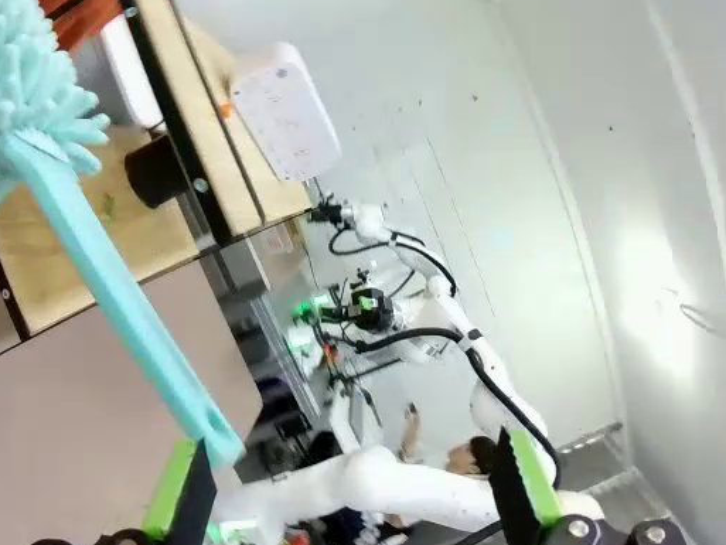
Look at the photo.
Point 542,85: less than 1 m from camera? Nope
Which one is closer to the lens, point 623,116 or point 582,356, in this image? Point 623,116
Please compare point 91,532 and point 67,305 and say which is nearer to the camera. Point 67,305
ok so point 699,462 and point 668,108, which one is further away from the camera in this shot Point 699,462
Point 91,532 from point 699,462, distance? 3.06 m
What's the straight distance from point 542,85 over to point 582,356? 1.90 m
